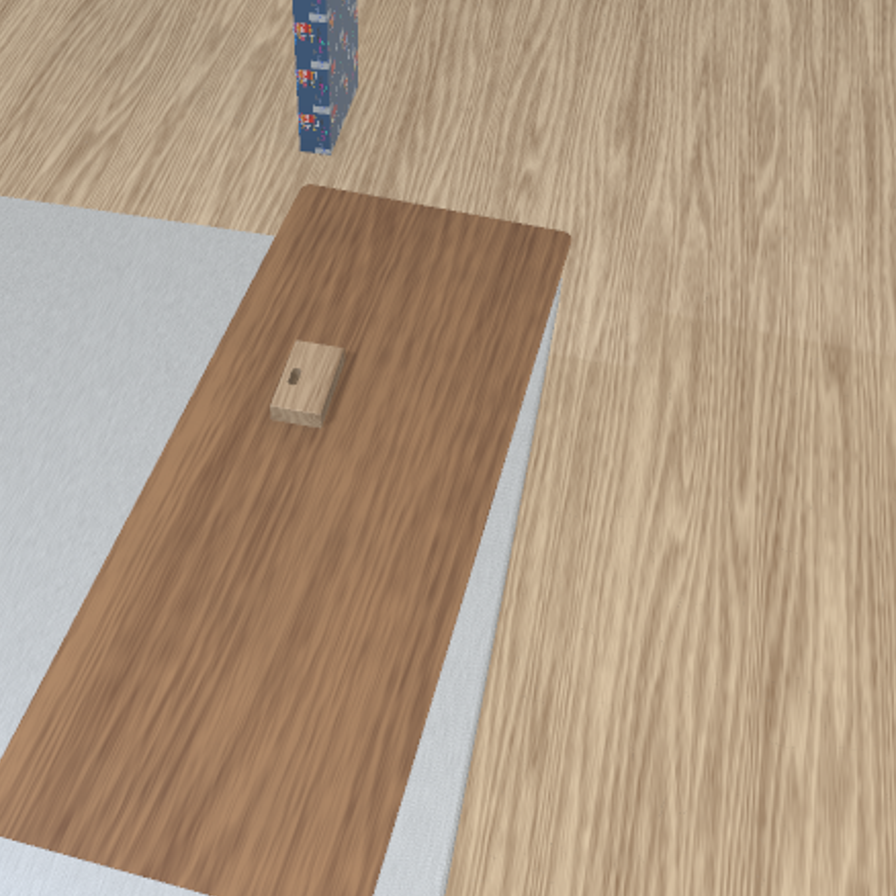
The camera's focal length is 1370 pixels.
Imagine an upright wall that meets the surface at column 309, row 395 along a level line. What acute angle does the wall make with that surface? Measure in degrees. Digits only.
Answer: 90
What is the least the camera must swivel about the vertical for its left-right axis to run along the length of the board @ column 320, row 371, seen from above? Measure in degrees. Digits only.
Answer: 79
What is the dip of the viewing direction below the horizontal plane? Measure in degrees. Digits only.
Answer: 48
